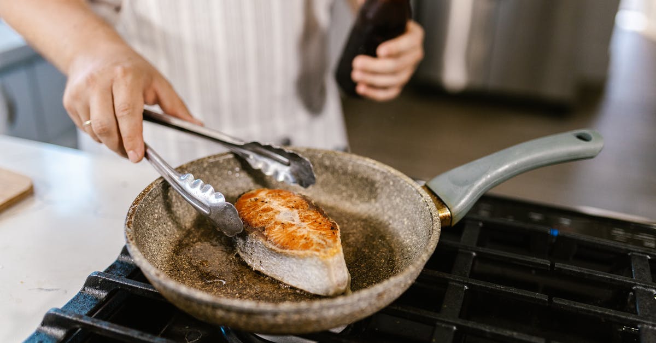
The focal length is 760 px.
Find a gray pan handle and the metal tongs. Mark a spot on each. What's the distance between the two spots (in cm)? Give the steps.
Gray pan handle: pixel (509, 167), depth ≈ 66.4 cm
Metal tongs: pixel (243, 149), depth ≈ 71.0 cm
Gap across the image ≈ 23.7 cm
Depth gap = 71.0 − 66.4 = 4.6 cm
Straight-line distance = √(gap across the image² + depth gap²) = √(23.7² + 4.6²) = 24.1 cm
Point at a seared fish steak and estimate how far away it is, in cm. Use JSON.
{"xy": [291, 241], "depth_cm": 59.7}
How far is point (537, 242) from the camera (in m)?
0.70
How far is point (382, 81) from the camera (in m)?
0.90
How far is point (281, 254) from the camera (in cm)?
59.0
